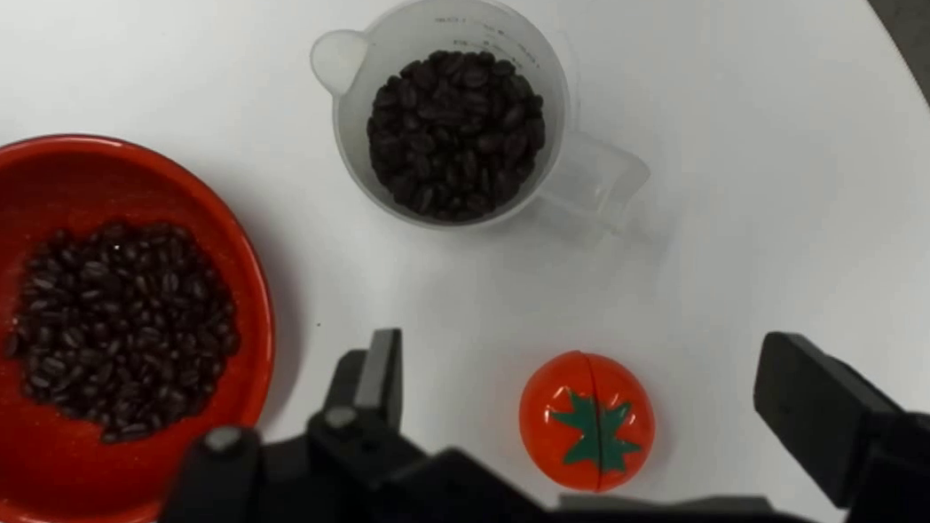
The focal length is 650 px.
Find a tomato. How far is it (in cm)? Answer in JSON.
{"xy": [552, 431], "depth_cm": 27.1}
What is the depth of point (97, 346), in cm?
31.1
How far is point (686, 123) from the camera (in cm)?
31.0
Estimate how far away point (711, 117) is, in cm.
30.9
